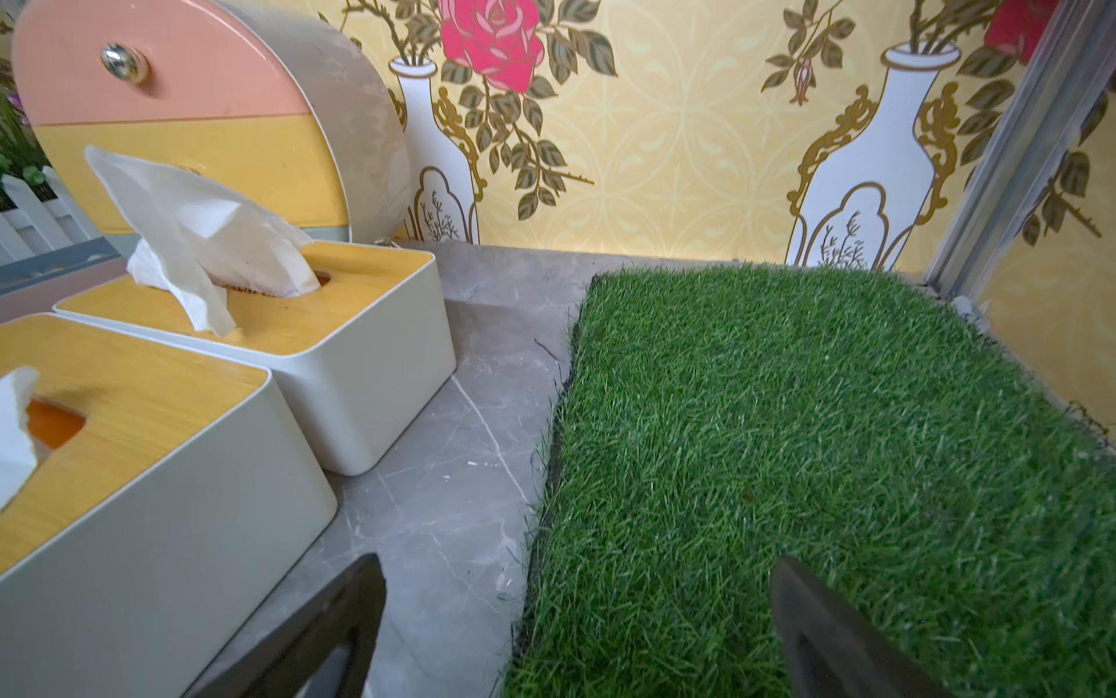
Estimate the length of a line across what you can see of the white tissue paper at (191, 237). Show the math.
Actual size ≈ 5.5 cm
Edge pixels: (164, 288), (220, 184)
Apparent size = √((220 − 164)² + (288 − 184)²) = 118 px
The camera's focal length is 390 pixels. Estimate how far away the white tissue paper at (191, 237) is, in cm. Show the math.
Depth = focal length × actual size ÷ apparent size = 390 × 5.5 ÷ 118 = 18.2 cm
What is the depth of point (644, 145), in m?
0.473
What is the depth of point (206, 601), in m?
0.174
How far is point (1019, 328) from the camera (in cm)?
38.1
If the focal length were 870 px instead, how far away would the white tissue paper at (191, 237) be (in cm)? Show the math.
Depth = focal length × actual size ÷ apparent size = 870 × 5.5 ÷ 118 = 40.6 cm
